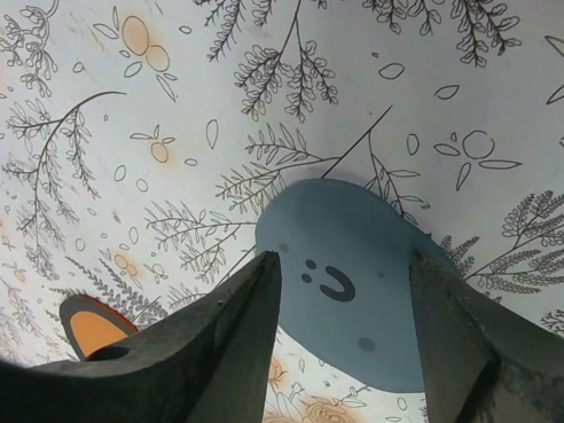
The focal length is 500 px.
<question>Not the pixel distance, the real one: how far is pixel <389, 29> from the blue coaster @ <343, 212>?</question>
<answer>6.0 cm</answer>
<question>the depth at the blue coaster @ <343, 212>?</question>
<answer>15.7 cm</answer>
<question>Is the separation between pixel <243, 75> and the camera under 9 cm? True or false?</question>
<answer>false</answer>
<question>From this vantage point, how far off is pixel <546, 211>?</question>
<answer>12.1 cm</answer>
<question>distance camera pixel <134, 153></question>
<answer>19.7 cm</answer>
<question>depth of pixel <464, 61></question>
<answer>11.3 cm</answer>
